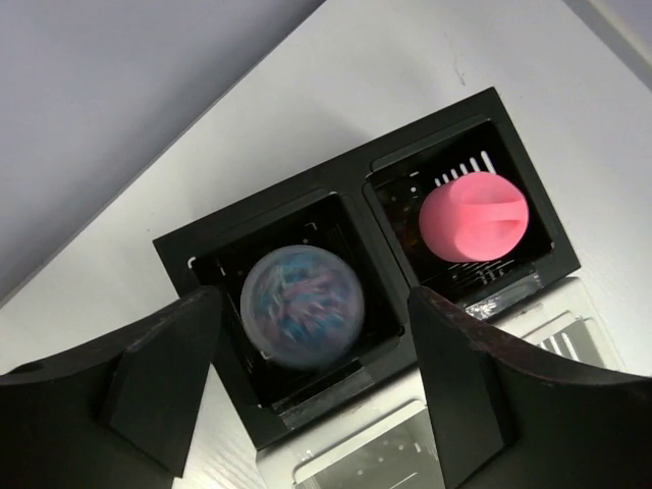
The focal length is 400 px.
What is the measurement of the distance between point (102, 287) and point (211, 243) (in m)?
0.164

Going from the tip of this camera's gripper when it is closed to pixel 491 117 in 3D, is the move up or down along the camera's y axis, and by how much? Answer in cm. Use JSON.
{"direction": "up", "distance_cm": 8.5}

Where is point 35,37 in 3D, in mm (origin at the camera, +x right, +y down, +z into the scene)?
(-131, -95, 176)

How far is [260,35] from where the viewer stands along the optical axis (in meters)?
0.328

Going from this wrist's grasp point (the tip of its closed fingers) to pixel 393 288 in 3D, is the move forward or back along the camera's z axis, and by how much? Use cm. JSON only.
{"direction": "forward", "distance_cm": 4.3}

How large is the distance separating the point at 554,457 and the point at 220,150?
302 mm

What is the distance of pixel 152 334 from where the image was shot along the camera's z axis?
9.6 centimetres

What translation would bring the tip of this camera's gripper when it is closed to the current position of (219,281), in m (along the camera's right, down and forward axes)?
(-0.046, -0.001, 0.039)

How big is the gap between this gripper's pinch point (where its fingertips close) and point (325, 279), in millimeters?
41

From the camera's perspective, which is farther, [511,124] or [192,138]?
[192,138]

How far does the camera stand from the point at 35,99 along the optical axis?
200 mm

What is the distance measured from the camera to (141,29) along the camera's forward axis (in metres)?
0.221

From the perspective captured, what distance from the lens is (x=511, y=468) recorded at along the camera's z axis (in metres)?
0.072

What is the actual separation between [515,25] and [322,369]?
360 mm

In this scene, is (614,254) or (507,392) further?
(614,254)

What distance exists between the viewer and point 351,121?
331 mm

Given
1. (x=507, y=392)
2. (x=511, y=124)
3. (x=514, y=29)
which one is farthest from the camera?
(x=514, y=29)

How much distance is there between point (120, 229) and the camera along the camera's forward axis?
299mm

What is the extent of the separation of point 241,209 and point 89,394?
122 millimetres

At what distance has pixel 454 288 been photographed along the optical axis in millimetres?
203

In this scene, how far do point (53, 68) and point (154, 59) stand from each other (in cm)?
6.7

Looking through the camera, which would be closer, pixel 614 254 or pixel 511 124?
pixel 511 124

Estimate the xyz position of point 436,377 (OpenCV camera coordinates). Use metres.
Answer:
(0.031, 0.036, 0.113)

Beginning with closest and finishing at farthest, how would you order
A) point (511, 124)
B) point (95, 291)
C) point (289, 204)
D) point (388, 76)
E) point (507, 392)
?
point (507, 392)
point (289, 204)
point (511, 124)
point (95, 291)
point (388, 76)

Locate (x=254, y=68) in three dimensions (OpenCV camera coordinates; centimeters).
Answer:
(-6.1, -14.8, 32.3)

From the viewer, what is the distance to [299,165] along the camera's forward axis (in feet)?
1.056

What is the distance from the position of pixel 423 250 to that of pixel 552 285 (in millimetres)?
71
